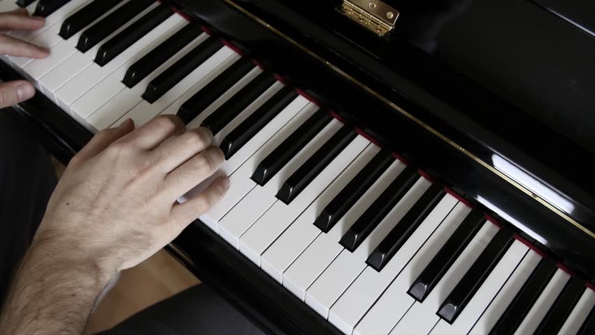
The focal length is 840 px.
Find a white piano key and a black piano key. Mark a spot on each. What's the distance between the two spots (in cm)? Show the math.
White piano key: pixel (359, 256), depth ≈ 70.4 cm
Black piano key: pixel (475, 276), depth ≈ 69.8 cm
Offset across the image ≈ 9.8 cm
Depth offset = 70.4 − 69.8 = 0.6 cm
Distance = √(offset across the image² + depth offset²) = √(9.8² + 0.6²) = 9.8 cm
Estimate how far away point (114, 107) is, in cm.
77.5
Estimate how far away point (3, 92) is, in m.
0.777
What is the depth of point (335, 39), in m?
0.739
